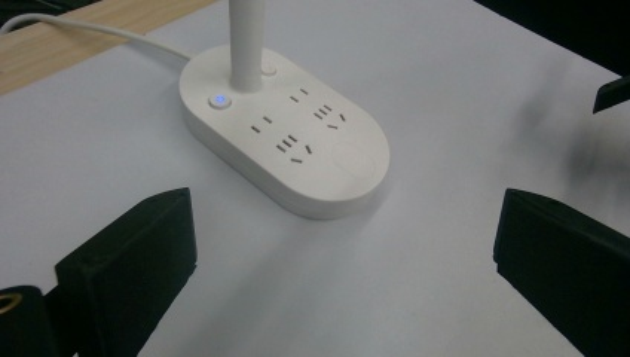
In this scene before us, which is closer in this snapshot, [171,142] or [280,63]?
[171,142]

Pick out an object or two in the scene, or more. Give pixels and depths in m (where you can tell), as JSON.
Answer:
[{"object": "small button", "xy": [217, 100], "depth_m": 0.236}, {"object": "white cable", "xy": [100, 27]}]

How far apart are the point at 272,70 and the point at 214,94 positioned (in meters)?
0.053

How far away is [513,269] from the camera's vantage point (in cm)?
8.4

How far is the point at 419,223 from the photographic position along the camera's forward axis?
25.3 centimetres

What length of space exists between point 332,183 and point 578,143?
299 mm

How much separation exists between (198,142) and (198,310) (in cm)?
12.5

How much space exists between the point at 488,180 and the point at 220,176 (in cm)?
23.2

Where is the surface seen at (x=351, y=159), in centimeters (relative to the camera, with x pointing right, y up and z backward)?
(2.6, 1.4, -23.3)

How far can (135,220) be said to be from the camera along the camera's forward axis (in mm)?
71

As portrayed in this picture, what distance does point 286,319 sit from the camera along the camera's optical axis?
19.8 centimetres

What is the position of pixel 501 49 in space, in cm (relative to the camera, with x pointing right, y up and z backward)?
(23.8, 16.5, -40.9)

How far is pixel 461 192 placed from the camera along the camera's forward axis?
0.277 metres

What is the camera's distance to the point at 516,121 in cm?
34.2

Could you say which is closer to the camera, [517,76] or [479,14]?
[517,76]

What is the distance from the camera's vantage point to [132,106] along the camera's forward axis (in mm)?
259

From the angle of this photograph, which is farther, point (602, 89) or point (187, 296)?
point (602, 89)

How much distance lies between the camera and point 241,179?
24.3 cm
